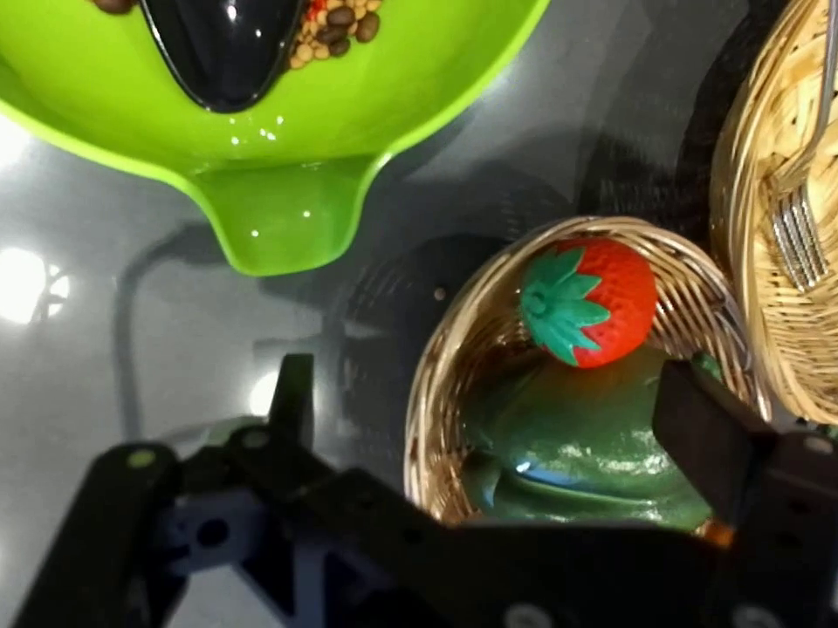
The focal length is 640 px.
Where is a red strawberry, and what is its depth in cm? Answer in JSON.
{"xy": [589, 289], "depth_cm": 20.7}
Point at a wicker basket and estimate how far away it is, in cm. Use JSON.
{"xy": [690, 302], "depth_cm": 25.9}
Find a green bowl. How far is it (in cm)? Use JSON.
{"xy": [275, 164], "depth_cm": 19.8}
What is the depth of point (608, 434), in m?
0.214
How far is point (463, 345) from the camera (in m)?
0.245
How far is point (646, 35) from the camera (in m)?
0.280
